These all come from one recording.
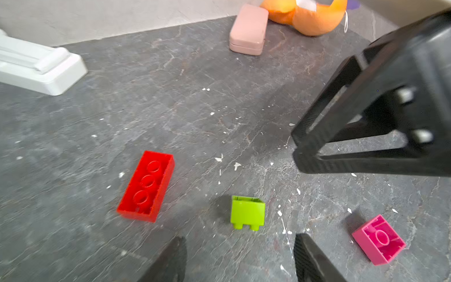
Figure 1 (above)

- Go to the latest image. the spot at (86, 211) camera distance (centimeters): 20.7
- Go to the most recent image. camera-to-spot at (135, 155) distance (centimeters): 24.6
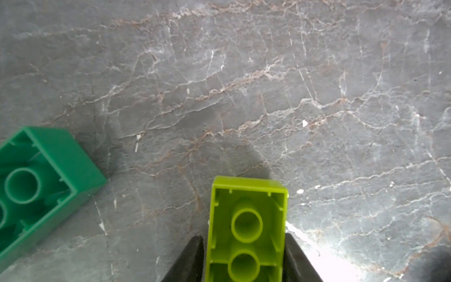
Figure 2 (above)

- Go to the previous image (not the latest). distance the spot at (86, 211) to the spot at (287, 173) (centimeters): 22.3
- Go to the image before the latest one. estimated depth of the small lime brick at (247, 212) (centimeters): 18.5
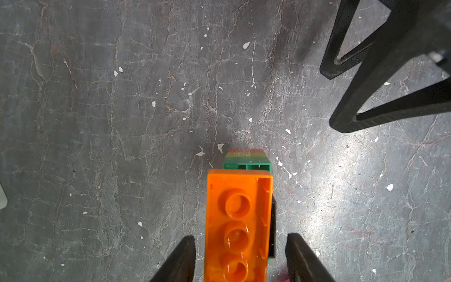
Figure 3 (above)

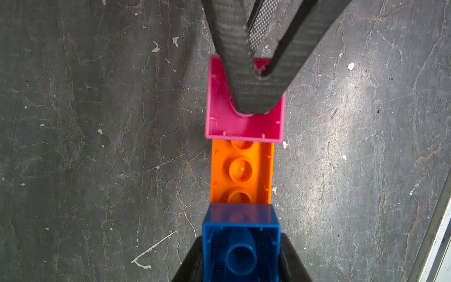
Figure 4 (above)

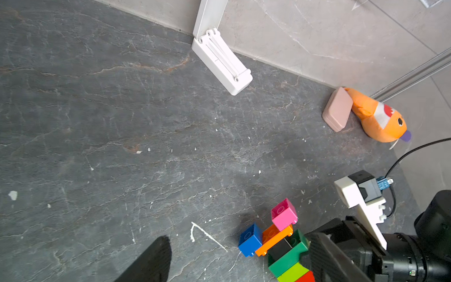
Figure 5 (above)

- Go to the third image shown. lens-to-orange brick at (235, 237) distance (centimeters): 9.0
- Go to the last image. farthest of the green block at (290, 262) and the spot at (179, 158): spot at (179, 158)
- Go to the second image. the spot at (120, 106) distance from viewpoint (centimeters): 10.4
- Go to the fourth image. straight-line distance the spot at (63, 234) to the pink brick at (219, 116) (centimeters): 28.3
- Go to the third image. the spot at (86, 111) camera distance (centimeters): 24.1
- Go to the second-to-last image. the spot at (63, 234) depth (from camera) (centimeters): 25.6
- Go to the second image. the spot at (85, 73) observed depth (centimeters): 10.4
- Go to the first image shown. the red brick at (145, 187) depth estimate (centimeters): 20.2
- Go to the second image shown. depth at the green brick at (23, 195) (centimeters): 8.5
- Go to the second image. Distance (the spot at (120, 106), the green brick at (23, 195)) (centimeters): 5.0
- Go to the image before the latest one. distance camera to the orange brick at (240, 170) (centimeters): 10.0
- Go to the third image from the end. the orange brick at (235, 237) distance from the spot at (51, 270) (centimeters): 30.5
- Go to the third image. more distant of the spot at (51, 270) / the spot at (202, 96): spot at (51, 270)
